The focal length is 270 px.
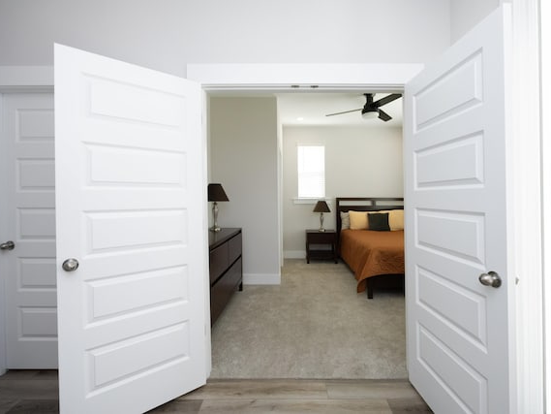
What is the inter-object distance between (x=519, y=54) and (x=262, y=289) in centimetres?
346

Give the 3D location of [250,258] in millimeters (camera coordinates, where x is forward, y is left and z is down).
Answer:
(4143, 383, 778)

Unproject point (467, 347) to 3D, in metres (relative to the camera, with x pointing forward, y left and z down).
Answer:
(1.28, -0.88, 0.65)

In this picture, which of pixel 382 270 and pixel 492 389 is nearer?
pixel 492 389

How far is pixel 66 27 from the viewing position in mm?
1828

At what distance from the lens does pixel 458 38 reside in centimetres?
175

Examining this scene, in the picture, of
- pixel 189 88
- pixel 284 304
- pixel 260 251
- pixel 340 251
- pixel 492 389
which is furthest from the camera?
pixel 340 251

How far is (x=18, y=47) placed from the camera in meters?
1.84

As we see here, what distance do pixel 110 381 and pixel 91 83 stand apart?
157cm

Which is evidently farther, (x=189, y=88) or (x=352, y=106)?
(x=352, y=106)

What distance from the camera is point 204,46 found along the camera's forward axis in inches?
72.4

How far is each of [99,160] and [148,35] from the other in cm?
100

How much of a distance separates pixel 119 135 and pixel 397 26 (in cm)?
189

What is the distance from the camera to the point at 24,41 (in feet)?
6.02

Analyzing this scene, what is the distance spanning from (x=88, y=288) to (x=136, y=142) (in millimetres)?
810

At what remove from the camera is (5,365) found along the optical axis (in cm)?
194

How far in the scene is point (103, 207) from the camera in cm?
143

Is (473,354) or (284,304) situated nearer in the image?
(473,354)

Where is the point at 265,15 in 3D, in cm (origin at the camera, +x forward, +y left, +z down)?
(184, 7, -128)

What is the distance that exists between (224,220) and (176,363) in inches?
103

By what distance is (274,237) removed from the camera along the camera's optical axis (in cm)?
414

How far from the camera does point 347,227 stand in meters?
5.50

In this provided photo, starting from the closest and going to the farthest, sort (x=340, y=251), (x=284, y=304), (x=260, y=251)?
(x=284, y=304), (x=260, y=251), (x=340, y=251)
